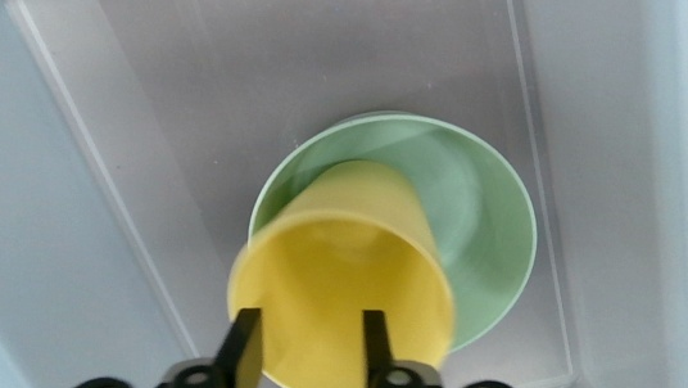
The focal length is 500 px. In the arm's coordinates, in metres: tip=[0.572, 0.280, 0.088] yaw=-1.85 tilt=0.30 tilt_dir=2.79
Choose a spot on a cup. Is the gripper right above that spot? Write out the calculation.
Cup: pixel (348, 249)
Where the gripper would land: (325, 204)
Offset right in the image ≈ 0.011 m
Offset up in the image ≈ -0.023 m
Image right, in the arm's axes = (cos(yaw), sin(yaw)) = (cos(-1.85), sin(-1.85)) = (-0.276, -0.961)
Image up, in the arm's axes = (-sin(yaw), cos(yaw)) = (0.961, -0.276)
Move = offset right × image right + offset up × image up = 0.011 × (-0.276, -0.961) + (-0.023) × (0.961, -0.276) = (-0.025, -0.004) m
Target = tip + move = (0.572, 0.280) + (-0.025, -0.004) = (0.547, 0.276) m
Length of the move = √((-0.025)² + (-0.004)²) = 0.025 m
Lined up (within 0.02 m)? 0.025 ≥ 0.02, so no
